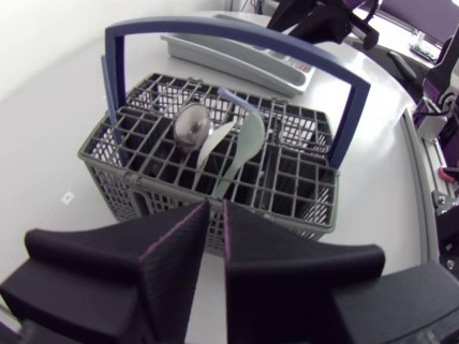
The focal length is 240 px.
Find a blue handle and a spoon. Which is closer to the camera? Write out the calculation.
Blue handle: at (242, 40), depth: about 15.3 cm
Spoon: at (191, 128), depth: about 19.6 cm
Comparison: 15.3 < 19.6
Closer to the camera: blue handle
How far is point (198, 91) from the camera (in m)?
0.260
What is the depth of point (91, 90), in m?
0.437
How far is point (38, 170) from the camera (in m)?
0.284
